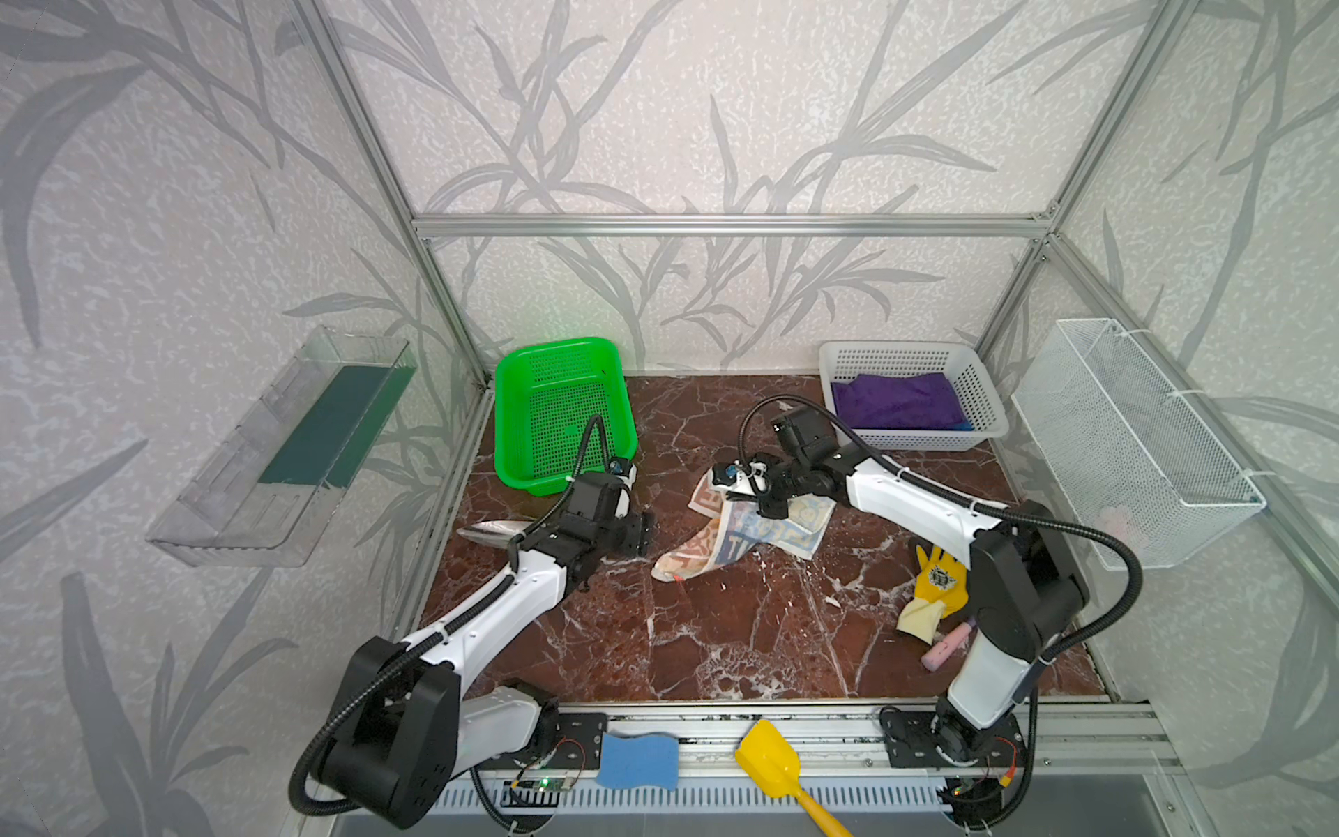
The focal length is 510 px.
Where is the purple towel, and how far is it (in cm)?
(923, 399), 115.2 cm
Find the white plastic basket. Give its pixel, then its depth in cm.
(958, 360), 117.1 cm
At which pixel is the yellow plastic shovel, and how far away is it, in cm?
(767, 757), 72.9 cm
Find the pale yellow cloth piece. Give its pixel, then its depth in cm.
(920, 618), 84.6 cm
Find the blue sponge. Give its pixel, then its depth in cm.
(628, 757), 71.3 cm
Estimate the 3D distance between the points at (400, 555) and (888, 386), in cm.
106.5
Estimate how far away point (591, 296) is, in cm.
111.7
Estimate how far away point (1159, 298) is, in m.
0.77
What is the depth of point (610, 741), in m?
0.72
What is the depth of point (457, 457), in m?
1.14
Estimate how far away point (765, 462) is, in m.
0.82
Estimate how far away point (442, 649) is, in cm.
45.0
